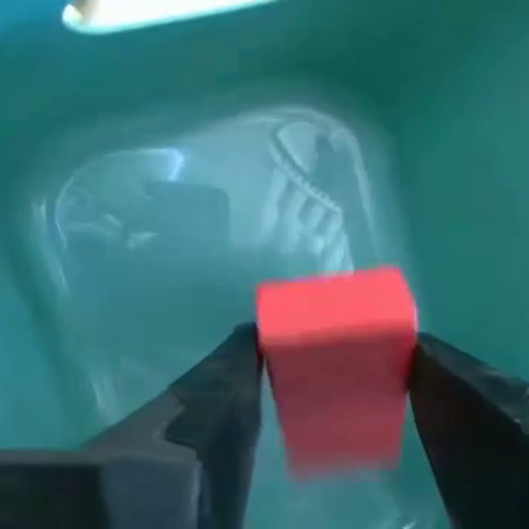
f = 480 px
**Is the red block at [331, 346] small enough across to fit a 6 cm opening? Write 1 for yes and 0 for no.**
1

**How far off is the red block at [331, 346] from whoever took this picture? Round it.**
0.09 m.

